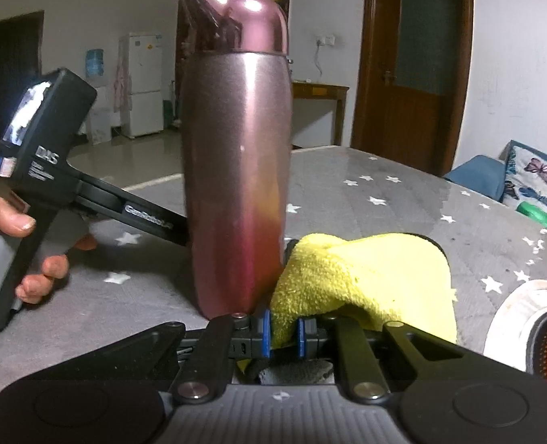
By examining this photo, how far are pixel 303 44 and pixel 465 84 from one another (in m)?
1.416

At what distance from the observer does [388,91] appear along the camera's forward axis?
214.2cm

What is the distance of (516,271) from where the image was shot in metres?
0.250

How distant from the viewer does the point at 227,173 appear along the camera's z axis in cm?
14.2

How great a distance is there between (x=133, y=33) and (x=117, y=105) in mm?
882

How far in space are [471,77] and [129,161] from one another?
2.837 m

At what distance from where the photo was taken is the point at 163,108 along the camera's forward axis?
3.396m

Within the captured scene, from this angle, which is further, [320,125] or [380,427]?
[320,125]

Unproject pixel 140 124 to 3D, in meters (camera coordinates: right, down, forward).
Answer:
(-1.542, -1.131, 3.060)

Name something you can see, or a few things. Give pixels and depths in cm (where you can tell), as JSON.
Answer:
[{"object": "grey star-patterned mattress", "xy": [381, 209], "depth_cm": 36.1}, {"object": "yellow cloth", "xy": [365, 274]}, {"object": "tall pink metal flask", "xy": [236, 177], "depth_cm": 14.3}]

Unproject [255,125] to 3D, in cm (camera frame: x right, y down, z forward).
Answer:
(-0.9, -4.6, 13.5)

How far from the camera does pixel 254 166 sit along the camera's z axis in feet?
0.469

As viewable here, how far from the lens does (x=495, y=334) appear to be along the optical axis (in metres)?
0.177

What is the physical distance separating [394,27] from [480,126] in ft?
3.537

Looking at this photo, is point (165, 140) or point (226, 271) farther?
point (165, 140)

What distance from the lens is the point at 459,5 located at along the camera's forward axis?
1415mm

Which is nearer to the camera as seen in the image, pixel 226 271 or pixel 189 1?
pixel 189 1

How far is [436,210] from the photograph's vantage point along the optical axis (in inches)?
14.55
